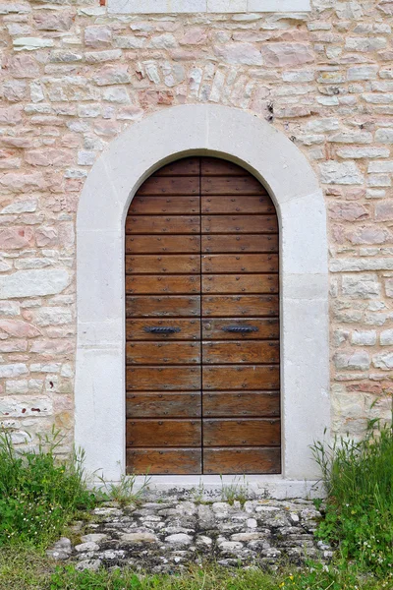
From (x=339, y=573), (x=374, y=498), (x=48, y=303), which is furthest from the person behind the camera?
(x=48, y=303)

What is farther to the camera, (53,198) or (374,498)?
(53,198)

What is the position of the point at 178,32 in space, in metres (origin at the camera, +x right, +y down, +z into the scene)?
(-0.12, -1.75, 3.88)

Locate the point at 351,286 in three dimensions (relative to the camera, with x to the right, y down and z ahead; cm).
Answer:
(101, -5, 381)

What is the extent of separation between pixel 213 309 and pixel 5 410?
5.01ft

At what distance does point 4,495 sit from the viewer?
11.3 ft

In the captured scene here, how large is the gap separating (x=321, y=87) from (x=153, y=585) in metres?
3.13

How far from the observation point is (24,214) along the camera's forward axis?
3.86 meters

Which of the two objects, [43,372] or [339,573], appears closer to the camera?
[339,573]

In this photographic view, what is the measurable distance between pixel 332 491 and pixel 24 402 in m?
2.05

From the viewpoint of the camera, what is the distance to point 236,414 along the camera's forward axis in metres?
3.97

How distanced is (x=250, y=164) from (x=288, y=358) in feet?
4.28

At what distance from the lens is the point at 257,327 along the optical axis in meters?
3.98

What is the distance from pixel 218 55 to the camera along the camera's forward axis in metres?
3.87

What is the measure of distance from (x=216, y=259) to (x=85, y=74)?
1.51m

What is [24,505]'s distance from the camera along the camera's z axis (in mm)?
3307

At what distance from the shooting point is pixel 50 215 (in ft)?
12.7

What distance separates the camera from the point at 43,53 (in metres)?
3.89

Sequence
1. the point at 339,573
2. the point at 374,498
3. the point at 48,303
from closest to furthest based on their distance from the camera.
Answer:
the point at 339,573 < the point at 374,498 < the point at 48,303

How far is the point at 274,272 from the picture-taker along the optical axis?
4.00m

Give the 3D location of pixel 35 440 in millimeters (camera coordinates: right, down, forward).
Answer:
(-1054, 951, 3818)

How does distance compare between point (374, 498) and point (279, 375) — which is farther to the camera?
point (279, 375)

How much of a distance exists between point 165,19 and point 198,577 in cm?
338
